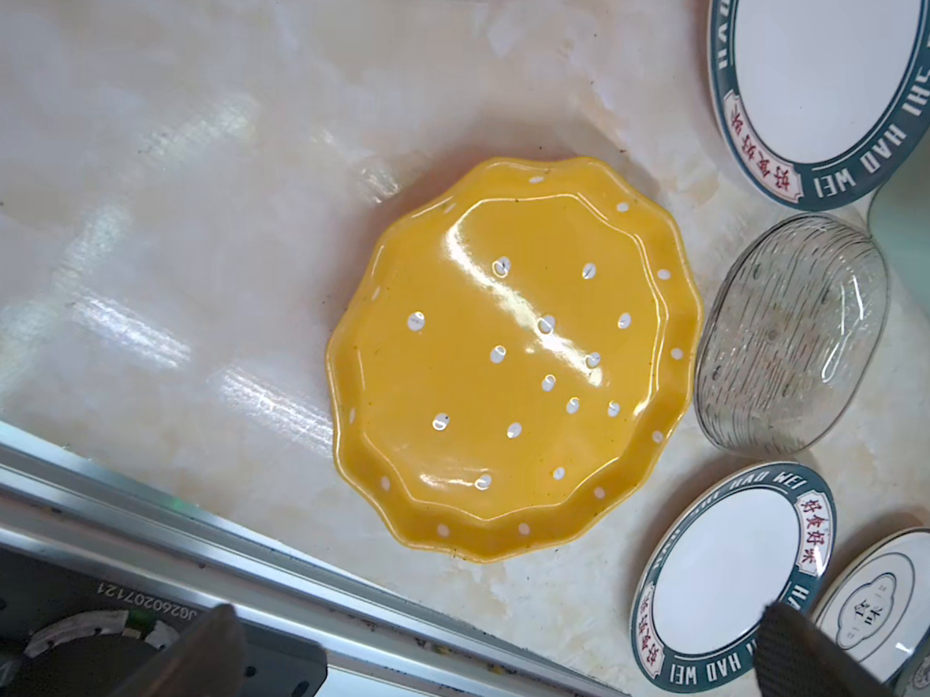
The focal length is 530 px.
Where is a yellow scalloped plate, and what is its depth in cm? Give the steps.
Pixel: (516, 337)
Edges: (356, 487), (674, 224)
Apparent span = sqrt((674 - 356)**2 + (487 - 224)**2) = 413 px
Actual span ~ 19.4 cm
Distance from the camera = focal length * actual span / apparent span = 530 * 19.4 / 413 = 24.9 cm
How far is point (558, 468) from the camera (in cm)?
30.2
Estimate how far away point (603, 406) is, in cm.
30.1
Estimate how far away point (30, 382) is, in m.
0.205
